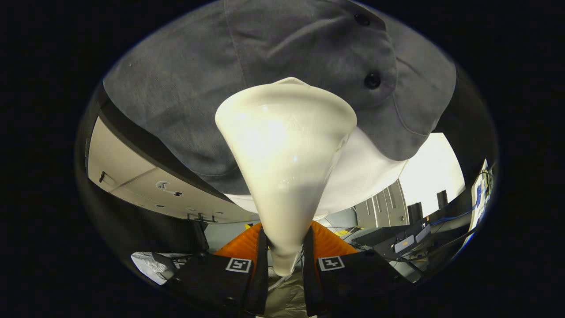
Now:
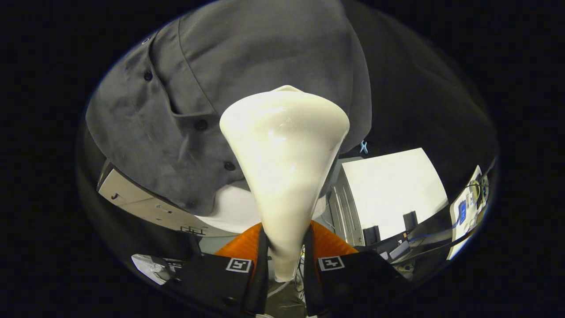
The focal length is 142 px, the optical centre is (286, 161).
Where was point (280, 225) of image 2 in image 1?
moved
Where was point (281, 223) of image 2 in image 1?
moved
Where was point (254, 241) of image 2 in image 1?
on the gripper
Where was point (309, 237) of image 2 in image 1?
on the gripper
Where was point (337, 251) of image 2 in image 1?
on the gripper
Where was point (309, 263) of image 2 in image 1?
on the gripper
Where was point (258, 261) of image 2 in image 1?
on the gripper
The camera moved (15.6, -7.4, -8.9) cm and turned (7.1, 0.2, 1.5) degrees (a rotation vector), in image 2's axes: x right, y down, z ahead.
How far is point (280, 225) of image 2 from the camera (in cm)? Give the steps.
In image 1: it moved, so can't triangulate
Depth by eye ≈ 10.5 cm
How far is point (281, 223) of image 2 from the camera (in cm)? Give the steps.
In image 1: it moved, so can't triangulate
Depth by eye ≈ 10.5 cm
